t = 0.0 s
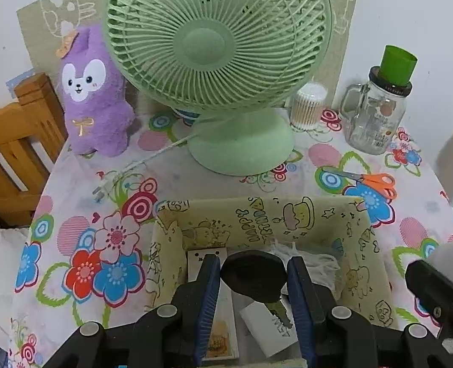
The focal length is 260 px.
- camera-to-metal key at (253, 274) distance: 120 mm
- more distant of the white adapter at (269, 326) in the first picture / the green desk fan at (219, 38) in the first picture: The white adapter
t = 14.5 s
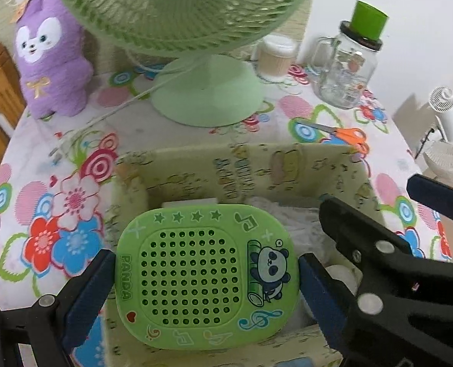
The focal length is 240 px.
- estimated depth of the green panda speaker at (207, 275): 103 mm
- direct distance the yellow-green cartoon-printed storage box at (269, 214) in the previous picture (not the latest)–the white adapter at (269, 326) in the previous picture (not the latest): 108 mm
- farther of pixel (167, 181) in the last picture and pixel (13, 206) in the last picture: Pixel (13, 206) in the last picture
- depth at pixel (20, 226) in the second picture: 208 mm
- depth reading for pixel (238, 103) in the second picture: 319 mm
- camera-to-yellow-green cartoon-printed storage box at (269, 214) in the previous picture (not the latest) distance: 244 mm
